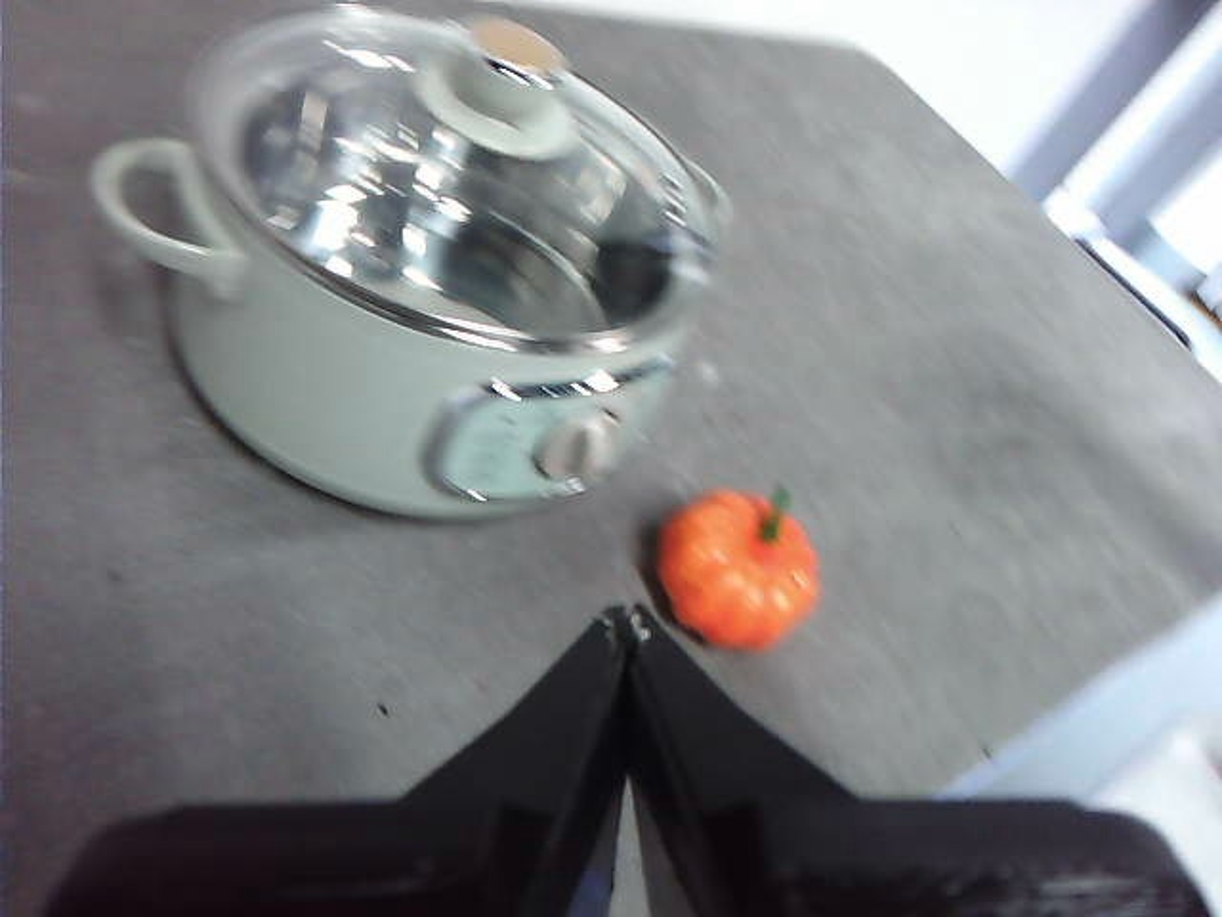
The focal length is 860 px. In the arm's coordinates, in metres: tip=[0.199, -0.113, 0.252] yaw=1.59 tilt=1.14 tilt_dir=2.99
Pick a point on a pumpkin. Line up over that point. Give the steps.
Pumpkin: at (739, 568)
Where the gripper would land: below the image
Offset right in the image ~ 0.135 m
Offset up in the image ~ 0.183 m
Image right, in the arm's axes = (cos(yaw), sin(yaw)) = (cos(1.59), sin(1.59)) = (-0.019, 1.000)
Image up, in the arm's axes = (-sin(yaw), cos(yaw)) = (-1.000, -0.019)
Move = offset right * image right + offset up * image up = 0.135 * (-0.019, 1.000) + 0.183 * (-1.000, -0.019) = (-0.186, 0.132) m
Goal = tip + move = (0.199, -0.113) + (-0.186, 0.132) = (0.013, 0.019) m
Distance to move = sqrt((-0.186)**2 + 0.132**2) = 0.228 m
Lined up to begin with (within 0.02 m)? 0.228 >= 0.02, so no
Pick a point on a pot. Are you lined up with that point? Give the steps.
Pot: at (411, 268)
Where the gripper would land: below the image
Offset right in the image ~ -0.056 m
Offset up in the image ~ 0.367 m
Image right, in the arm's axes = (cos(yaw), sin(yaw)) = (cos(1.59), sin(1.59)) = (-0.019, 1.000)
Image up, in the arm's axes = (-sin(yaw), cos(yaw)) = (-1.000, -0.019)
Move = offset right * image right + offset up * image up = -0.056 * (-0.019, 1.000) + 0.367 * (-1.000, -0.019) = (-0.366, -0.063) m
Goal = tip + move = (0.199, -0.113) + (-0.366, -0.063) = (-0.167, -0.176) m
Distance to move = sqrt((-0.366)**2 + (-0.063)**2) = 0.371 m
Lined up (within 0.02 m)? 0.371 >= 0.02, so no
